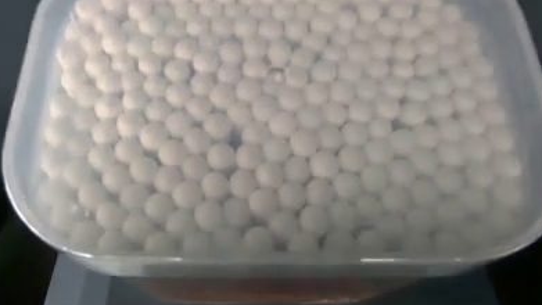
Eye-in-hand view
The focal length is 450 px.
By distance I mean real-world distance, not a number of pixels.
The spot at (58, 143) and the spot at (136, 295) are 8.0 centimeters apart.
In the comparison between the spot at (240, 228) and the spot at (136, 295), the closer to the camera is the spot at (240, 228).
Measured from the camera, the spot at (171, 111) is 8.2 centimeters away.
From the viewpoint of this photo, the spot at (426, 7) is 9.5 centimeters away.
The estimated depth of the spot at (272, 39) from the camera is 8.9 centimeters.
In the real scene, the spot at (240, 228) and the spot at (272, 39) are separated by 3.7 centimeters, point to point.
